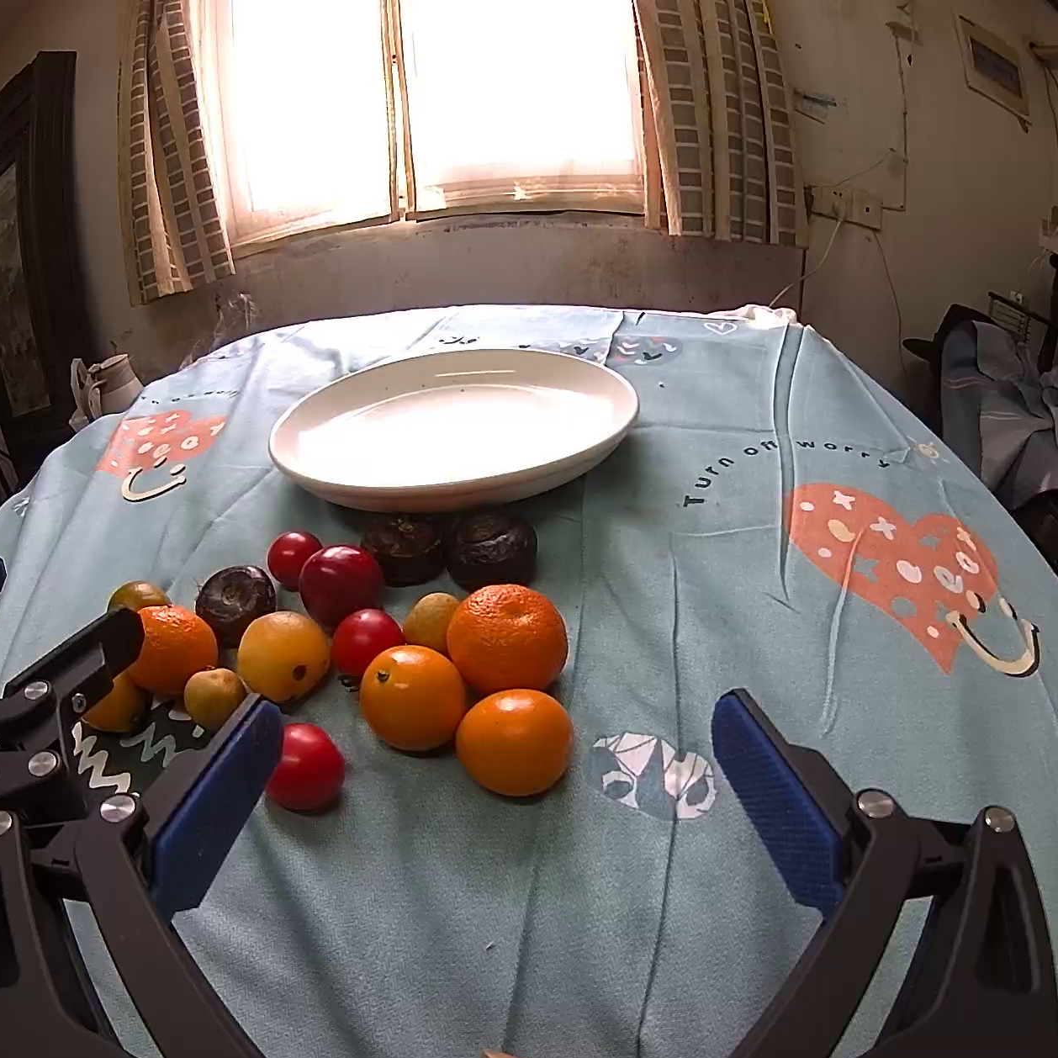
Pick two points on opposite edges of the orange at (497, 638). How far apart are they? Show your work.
Physical size: about 4.3 cm
Edges: (446, 642), (566, 634)
Size in the image = sqrt((566 - 446)^2 + (642 - 634)^2) = 120 px
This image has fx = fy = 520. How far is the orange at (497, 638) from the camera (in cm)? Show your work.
Depth = focal length * physical size / size in the image = 520 * 4.3 / 120 = 18.6 cm
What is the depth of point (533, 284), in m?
1.052
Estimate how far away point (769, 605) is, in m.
0.208
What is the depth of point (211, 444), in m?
0.388
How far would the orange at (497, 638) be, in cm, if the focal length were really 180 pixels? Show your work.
Depth = focal length * physical size / size in the image = 180 * 4.3 / 120 = 6.5 cm
